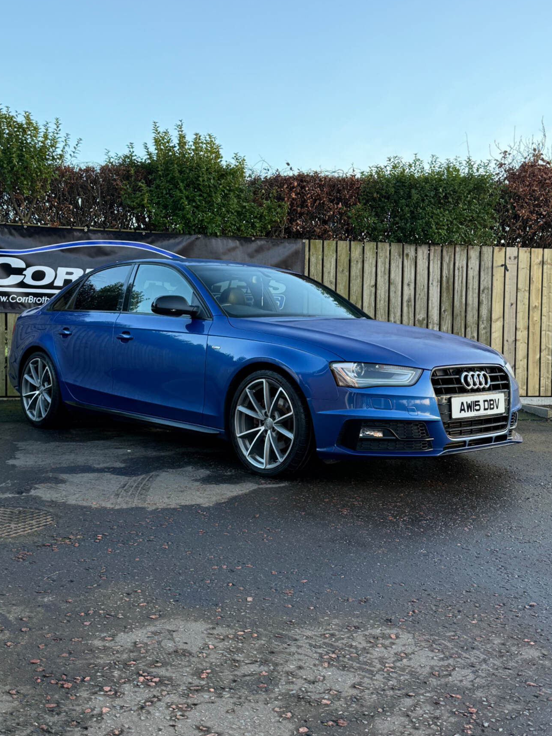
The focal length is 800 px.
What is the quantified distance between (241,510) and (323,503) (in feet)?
1.77

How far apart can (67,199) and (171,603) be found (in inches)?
360

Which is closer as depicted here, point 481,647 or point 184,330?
point 481,647

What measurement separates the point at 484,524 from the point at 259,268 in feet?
11.0

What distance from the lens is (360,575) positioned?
3647mm

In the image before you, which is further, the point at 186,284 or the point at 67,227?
the point at 67,227

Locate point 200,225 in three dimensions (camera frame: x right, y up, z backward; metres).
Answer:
(-1.03, 1.94, -10.87)

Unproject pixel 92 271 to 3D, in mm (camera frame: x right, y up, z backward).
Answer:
(-1738, 914, -7589)

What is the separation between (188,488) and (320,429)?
3.12ft

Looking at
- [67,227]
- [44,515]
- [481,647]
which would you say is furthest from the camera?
[67,227]

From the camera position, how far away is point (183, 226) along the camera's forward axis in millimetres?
10821

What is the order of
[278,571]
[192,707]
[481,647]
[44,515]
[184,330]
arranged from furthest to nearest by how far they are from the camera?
[184,330]
[44,515]
[278,571]
[481,647]
[192,707]

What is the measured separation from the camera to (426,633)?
119 inches

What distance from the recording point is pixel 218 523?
4.46 m

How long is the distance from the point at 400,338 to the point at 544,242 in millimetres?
7895

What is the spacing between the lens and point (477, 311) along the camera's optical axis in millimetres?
10657

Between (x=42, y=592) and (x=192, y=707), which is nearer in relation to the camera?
(x=192, y=707)

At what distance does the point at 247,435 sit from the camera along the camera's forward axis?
18.9 ft

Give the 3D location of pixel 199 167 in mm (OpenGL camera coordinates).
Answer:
(-1037, 2723, -10802)

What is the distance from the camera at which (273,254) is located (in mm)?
10309

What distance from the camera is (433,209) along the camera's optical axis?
1132 centimetres

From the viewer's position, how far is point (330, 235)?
12089mm

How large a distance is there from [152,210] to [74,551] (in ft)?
25.2
